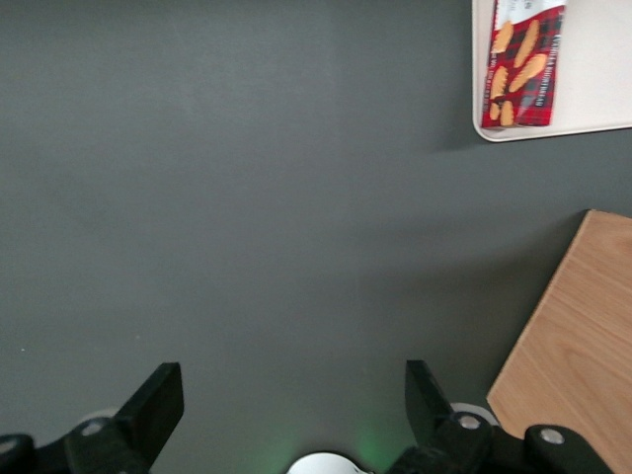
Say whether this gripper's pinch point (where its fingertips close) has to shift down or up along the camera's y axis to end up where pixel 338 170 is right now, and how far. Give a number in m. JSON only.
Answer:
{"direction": "up", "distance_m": 0.157}

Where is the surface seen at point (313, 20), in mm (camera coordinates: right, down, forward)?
(-7, -294, 504)

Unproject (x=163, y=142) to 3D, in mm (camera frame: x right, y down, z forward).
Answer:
(-227, -145, 557)

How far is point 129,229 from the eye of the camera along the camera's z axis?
0.597 m

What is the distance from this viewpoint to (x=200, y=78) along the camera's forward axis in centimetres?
53.0

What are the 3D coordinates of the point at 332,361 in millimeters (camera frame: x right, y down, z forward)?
(23, 204, 652)

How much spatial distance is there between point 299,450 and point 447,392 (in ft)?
0.963

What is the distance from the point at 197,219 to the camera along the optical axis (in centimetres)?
58.9

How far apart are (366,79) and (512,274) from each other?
36.7 centimetres

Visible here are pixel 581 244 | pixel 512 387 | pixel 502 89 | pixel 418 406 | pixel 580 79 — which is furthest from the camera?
pixel 512 387

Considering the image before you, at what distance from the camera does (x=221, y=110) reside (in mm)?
541

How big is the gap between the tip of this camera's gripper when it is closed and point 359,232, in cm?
43.3

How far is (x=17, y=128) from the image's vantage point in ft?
1.834

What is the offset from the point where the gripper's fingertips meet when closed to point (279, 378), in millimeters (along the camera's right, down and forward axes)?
(-56, 185, 503)

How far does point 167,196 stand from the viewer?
58.0 centimetres

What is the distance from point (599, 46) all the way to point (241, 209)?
0.534 m

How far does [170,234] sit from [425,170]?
15.72 inches

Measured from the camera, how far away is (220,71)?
52.6cm

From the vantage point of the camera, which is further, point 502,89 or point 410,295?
point 410,295

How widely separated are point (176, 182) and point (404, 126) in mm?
344

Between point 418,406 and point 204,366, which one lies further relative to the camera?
point 204,366

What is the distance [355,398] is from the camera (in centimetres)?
67.2

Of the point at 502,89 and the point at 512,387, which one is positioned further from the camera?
the point at 512,387

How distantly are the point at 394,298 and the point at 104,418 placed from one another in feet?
1.772

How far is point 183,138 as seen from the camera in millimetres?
555

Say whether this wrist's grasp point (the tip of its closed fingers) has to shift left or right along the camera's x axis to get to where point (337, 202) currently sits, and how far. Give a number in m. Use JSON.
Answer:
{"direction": "right", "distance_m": 0.039}

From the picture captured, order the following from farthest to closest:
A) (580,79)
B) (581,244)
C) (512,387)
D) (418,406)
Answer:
(512,387) → (581,244) → (580,79) → (418,406)
